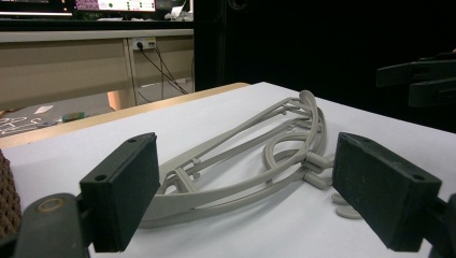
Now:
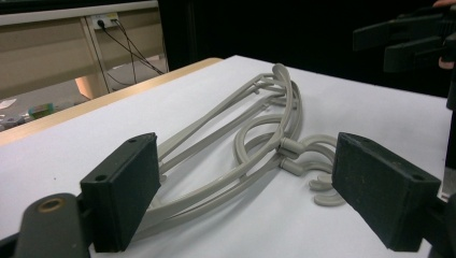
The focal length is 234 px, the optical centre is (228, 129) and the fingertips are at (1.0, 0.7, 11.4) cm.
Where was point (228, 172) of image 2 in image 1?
[256, 175]
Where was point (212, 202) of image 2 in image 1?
[240, 200]
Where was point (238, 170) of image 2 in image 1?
[265, 174]
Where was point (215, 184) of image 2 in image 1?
[243, 183]
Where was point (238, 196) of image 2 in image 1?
[264, 199]
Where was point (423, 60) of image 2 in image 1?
[447, 97]
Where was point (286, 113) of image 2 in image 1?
[311, 133]
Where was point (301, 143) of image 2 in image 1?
[326, 158]
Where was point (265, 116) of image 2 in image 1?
[292, 133]
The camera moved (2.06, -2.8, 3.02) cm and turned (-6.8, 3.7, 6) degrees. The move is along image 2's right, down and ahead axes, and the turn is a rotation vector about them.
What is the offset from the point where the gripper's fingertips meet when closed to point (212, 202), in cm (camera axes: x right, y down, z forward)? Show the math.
Match in image 1: (240, 200)
Lens distortion: small
With the camera's turn undone = (240, 200) rotated by (6.8, -3.7, -6) degrees = (230, 170)
Shift in y = 170 - 202 = -32 px
Pixels from centre = 170 - 129 = 41 px
Depth = (focal length * move down - pixels from centre * move ahead) / shift = (234 * (-2.8) - 41 * 3.02) / (-32) = (-655.2 - 123.82) / (-32) = -779.02 / (-32) = 24.3 cm
Right of the camera = (x - centre x) * depth / focal length = (212 - 228) * 24.3 / 234 = -1.7 cm
Down from the camera = (y - centre y) * depth / focal length = (202 - 129) * 24.3 / 234 = 7.6 cm
From the fingertips = (right, down, depth) - fingertips = (-1.7, 7.6, 24.3) - (1.0, 0.7, 11.4) = (-2.7, 6.9, 12.9) cm
Between the fingers? no
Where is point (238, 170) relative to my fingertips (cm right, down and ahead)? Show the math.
Match in image 1: (265, 174)
Lens distortion: small
With the camera's turn undone = (265, 174) rotated by (6.8, -3.7, -6) degrees = (252, 142)
Shift in y = 142 - 170 = -28 px
Pixels from centre = 142 - 129 = 13 px
Depth = (focal length * move down - pixels from centre * move ahead) / shift = (234 * (-2.8) - 13 * 3.02) / (-28) = (-655.2 - 39.26) / (-28) = -694.46 / (-28) = 24.8 cm
Right of the camera = (x - centre x) * depth / focal length = (238 - 228) * 24.8 / 234 = 1.1 cm
Down from the camera = (y - centre y) * depth / focal length = (170 - 129) * 24.8 / 234 = 4.3 cm
From the fingertips = (right, down, depth) - fingertips = (1.1, 4.3, 24.8) - (1.0, 0.7, 11.4) = (0.1, 3.6, 13.4) cm
Between the fingers? no
